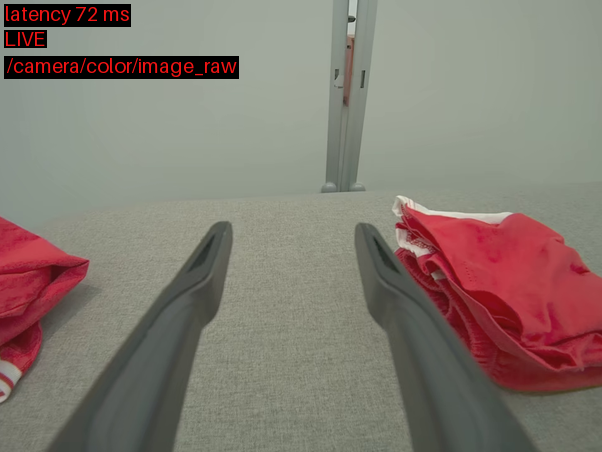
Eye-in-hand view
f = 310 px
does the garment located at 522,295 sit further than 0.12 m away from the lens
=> yes
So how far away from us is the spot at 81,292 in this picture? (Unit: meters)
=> 0.275 m
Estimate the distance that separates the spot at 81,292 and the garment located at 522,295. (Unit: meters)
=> 0.351 m
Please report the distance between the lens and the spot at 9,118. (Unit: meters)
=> 0.599 m
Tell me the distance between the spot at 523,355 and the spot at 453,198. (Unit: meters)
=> 0.303 m
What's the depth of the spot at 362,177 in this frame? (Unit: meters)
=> 0.770 m
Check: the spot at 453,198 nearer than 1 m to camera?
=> yes
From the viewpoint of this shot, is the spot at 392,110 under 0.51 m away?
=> no
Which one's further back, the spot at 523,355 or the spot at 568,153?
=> the spot at 568,153
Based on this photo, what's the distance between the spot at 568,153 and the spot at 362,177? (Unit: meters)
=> 0.537 m
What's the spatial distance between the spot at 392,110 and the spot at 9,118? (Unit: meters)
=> 0.837 m
